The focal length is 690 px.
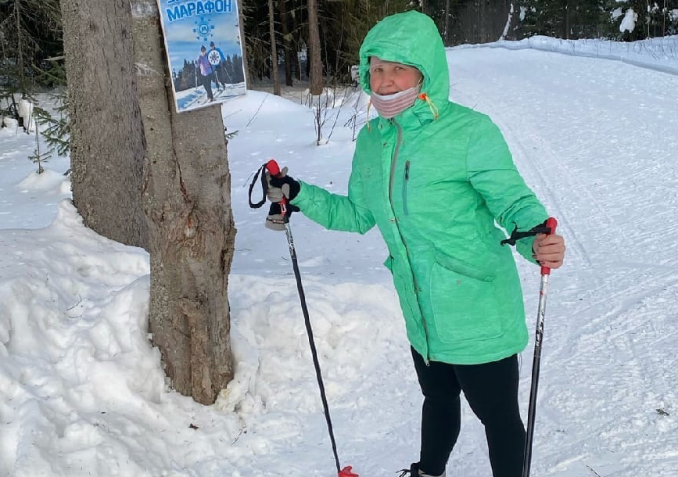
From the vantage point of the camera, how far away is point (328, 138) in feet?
36.4

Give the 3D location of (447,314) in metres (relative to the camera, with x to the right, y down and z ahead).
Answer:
(0.41, 0.29, 2.60)

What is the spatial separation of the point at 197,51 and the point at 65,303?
6.08 ft

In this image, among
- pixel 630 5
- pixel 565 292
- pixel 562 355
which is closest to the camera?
pixel 562 355

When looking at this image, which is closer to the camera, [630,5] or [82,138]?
[82,138]

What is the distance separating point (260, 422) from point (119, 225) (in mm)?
2126

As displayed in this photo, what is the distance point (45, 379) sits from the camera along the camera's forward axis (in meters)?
3.64

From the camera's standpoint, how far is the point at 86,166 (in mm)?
5202

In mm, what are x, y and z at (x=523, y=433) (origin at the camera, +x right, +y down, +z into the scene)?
(735, 778, 2729)

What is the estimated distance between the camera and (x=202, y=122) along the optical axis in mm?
3616

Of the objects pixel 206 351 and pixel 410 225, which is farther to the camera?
pixel 206 351

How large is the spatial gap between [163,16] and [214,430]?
2.20 m

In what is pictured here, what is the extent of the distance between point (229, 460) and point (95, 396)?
81 centimetres

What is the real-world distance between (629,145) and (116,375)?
8.15 meters

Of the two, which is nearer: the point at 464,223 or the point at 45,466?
the point at 464,223

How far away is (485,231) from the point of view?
2631mm

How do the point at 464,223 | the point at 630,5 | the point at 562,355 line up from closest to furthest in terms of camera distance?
the point at 464,223 < the point at 562,355 < the point at 630,5

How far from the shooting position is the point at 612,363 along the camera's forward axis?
4359 mm

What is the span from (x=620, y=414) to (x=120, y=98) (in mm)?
4080

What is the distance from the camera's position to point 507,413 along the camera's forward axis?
2.65 m

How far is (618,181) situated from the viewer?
826 centimetres

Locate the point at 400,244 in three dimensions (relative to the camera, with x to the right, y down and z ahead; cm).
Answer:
(24, 2, 271)

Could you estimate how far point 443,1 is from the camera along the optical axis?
174 feet
